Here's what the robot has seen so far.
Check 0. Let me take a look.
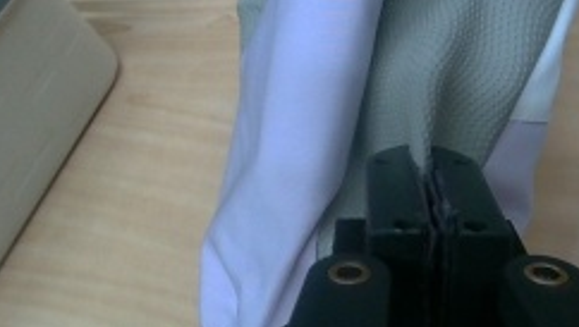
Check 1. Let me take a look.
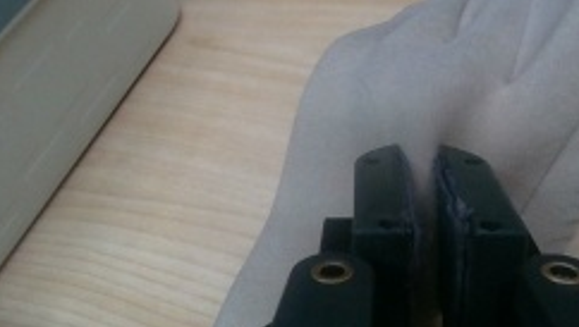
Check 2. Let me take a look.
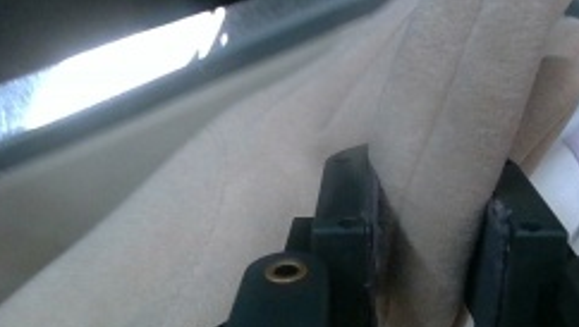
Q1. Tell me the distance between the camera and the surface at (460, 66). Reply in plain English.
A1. Along the camera's viewing axis, the surface at (460, 66) is 3.4 inches out.

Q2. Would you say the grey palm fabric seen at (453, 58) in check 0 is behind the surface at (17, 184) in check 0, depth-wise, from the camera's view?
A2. no

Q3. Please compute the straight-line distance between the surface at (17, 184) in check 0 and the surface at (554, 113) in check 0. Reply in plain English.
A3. The surface at (17, 184) in check 0 and the surface at (554, 113) in check 0 sit about 10.0 inches from each other.

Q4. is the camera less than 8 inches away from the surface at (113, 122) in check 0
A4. no

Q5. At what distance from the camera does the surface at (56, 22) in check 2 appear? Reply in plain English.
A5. Looking through the camera, the surface at (56, 22) in check 2 is about 39.0 inches away.

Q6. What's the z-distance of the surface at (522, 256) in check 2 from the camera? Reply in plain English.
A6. The picture puts the surface at (522, 256) in check 2 at a depth of 2.8 inches.

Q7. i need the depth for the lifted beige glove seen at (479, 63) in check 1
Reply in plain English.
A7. The lifted beige glove seen at (479, 63) in check 1 has a depth from the camera of 4.7 inches.

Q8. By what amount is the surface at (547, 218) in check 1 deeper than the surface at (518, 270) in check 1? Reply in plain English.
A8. Along the optical axis, the surface at (547, 218) in check 1 is offset behind the surface at (518, 270) in check 1 by 2.0 inches.

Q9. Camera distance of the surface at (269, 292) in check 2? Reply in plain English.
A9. Seen from the camera, the surface at (269, 292) in check 2 lies at a depth of 2.7 inches.

